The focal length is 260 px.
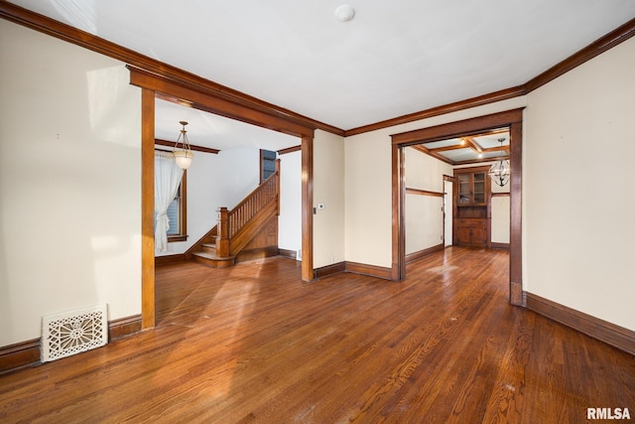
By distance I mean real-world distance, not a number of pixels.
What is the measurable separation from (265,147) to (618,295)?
621 centimetres

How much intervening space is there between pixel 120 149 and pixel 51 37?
95cm

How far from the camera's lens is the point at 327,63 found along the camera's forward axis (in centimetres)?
262

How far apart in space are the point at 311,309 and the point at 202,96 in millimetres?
2807

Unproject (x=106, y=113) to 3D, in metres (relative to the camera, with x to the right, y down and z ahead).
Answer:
(-1.92, -0.89, 2.36)

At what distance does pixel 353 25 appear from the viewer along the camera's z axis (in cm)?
209

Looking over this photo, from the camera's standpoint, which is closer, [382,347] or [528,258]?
[382,347]

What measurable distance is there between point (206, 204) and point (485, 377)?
20.8 ft

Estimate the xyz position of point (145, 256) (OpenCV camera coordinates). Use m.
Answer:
(-1.72, 0.44, 2.58)

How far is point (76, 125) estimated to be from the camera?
2.22 metres

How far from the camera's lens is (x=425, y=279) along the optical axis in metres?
4.45

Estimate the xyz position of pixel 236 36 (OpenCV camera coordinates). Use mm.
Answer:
(-691, -1501, 2217)

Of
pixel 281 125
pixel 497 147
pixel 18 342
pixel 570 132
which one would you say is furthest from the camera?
pixel 497 147

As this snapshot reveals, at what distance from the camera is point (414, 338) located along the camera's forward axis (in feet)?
7.97

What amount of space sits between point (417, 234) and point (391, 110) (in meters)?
3.38

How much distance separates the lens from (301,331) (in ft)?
8.46

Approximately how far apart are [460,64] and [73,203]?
3840mm

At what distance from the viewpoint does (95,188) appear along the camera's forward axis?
7.59ft

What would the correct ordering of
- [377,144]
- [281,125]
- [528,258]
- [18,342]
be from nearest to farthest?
[18,342] < [528,258] < [281,125] < [377,144]

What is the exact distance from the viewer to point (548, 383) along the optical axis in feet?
5.82

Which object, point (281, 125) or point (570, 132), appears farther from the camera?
point (281, 125)

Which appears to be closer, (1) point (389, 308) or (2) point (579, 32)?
(2) point (579, 32)

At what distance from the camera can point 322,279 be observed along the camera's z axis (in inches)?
175
